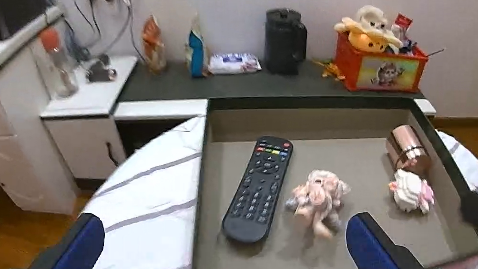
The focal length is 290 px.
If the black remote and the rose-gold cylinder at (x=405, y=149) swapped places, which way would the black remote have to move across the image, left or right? Right.
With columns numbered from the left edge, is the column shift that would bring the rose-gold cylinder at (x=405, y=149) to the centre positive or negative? Negative.
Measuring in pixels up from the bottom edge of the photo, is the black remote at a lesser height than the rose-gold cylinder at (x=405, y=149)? Yes.
